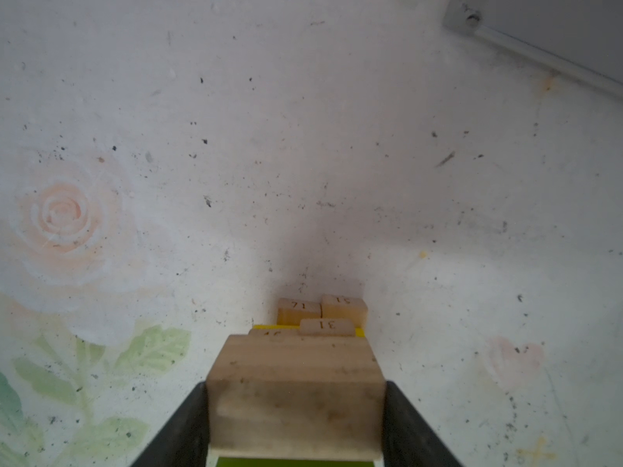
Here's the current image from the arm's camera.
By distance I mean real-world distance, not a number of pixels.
1. How far do you reckon point <440, 92> is from point <164, 83>?
15 centimetres.
2. What's the camera depth reading for point <111, 435>?
16 centimetres.
3. Find the distance between point <164, 83> and the camera.
14 centimetres.
4. Could you check if point <472, 65> is closer to the camera than 20 centimetres?
Yes.
